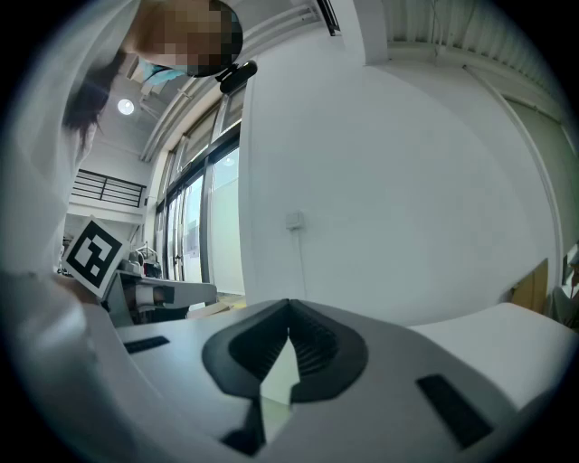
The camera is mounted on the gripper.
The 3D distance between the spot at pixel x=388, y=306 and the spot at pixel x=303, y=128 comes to 104.6 cm.
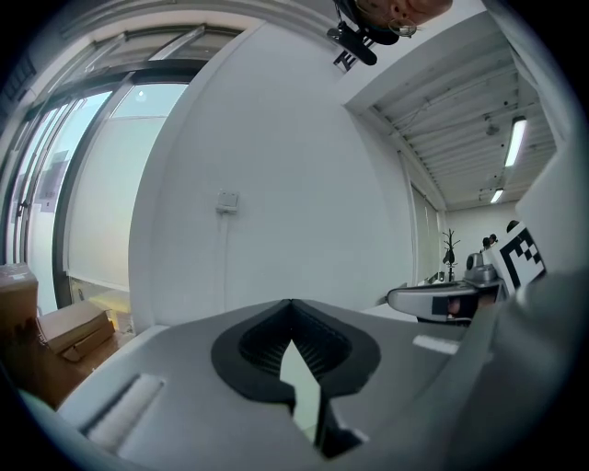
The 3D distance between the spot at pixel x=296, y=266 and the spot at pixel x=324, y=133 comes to 88.8 cm.
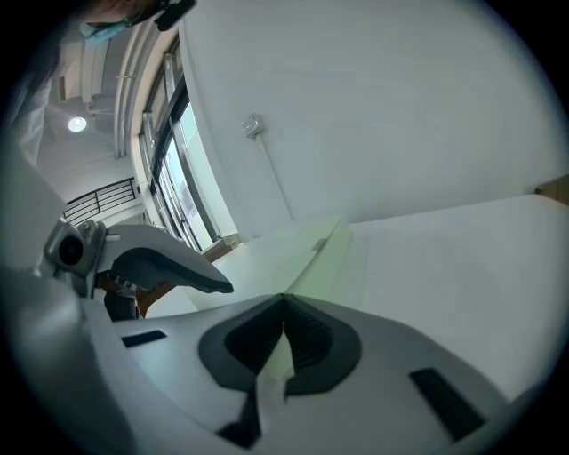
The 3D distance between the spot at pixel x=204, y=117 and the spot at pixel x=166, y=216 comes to 273.8 cm.
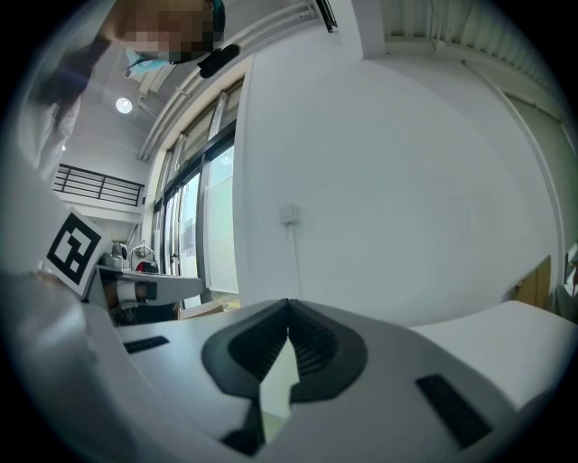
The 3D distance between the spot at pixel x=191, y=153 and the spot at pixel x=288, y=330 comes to 362.4 cm.
